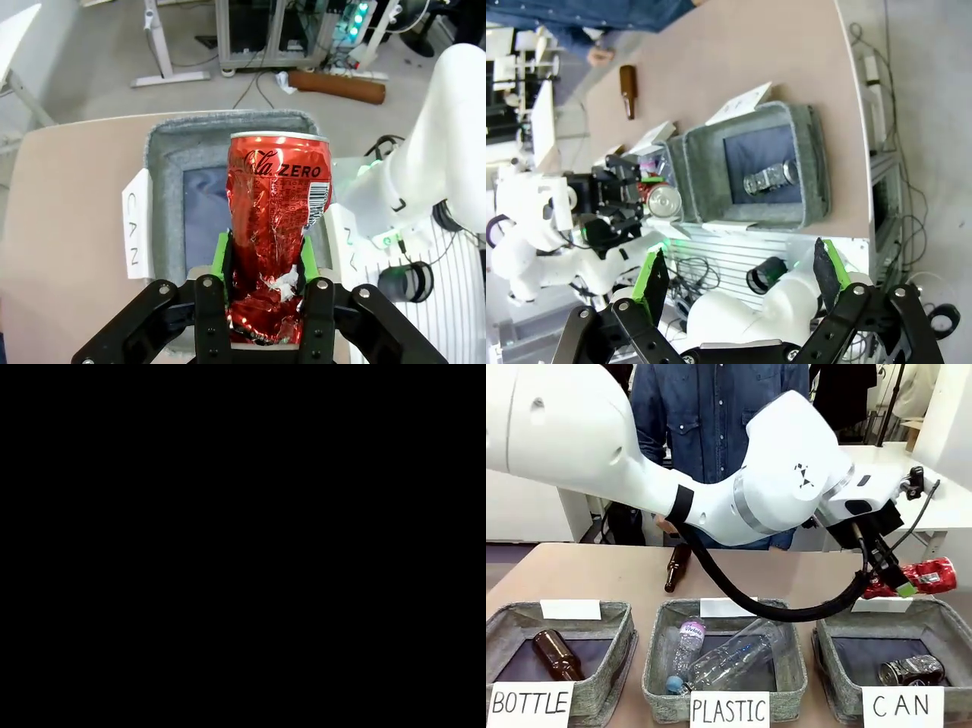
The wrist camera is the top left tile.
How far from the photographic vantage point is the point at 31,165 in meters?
0.43

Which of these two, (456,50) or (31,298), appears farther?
(31,298)

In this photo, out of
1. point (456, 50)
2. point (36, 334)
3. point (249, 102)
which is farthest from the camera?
point (249, 102)

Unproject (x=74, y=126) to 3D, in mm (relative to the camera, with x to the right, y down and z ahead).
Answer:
(-332, -117, 463)

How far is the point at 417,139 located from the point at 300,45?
4.521 ft

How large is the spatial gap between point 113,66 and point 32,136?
1.43 m

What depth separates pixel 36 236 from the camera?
0.38 m

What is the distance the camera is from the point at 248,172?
0.392ft

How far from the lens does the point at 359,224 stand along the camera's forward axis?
52.0cm

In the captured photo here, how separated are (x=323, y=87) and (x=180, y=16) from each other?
1.25 meters

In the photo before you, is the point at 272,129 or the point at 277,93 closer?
the point at 272,129

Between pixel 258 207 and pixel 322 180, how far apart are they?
31 mm

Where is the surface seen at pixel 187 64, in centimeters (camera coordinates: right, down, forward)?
(-35.5, -77.2, 161.6)

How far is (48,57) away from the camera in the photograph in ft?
5.07

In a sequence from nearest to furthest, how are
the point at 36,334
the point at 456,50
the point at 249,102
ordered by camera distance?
the point at 456,50 → the point at 36,334 → the point at 249,102

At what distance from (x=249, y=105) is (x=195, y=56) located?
544mm

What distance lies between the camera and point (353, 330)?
9.9 cm

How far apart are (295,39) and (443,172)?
1.44m

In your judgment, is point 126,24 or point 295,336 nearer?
point 295,336

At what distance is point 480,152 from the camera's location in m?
0.20

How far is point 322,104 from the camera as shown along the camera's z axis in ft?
4.92

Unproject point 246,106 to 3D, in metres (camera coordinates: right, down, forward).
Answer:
(0.019, -0.441, 1.488)

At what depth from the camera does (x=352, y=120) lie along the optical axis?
57.62 inches
